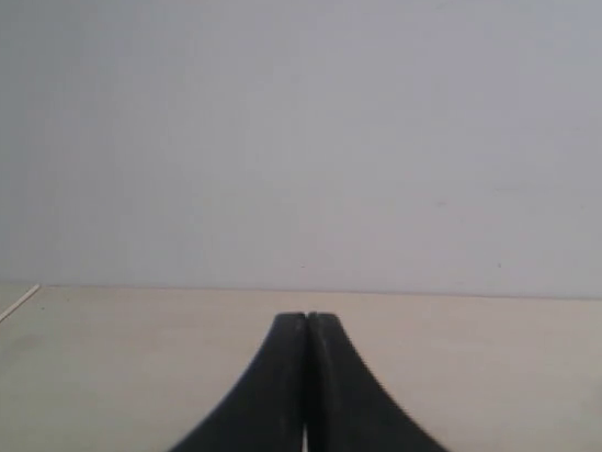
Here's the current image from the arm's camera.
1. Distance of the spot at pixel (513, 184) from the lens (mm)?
632 millimetres
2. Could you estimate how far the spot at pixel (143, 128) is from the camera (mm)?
634 millimetres
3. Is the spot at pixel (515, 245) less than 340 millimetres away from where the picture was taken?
No
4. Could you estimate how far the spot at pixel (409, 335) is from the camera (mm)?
605 millimetres
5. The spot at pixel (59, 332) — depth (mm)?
612 millimetres
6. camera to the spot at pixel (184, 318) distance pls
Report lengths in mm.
641 millimetres
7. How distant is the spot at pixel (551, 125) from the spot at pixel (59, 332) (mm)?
593 millimetres
